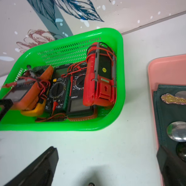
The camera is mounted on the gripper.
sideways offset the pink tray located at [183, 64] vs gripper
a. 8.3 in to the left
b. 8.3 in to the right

b.

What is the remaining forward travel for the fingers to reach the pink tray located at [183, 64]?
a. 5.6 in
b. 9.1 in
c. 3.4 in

b.

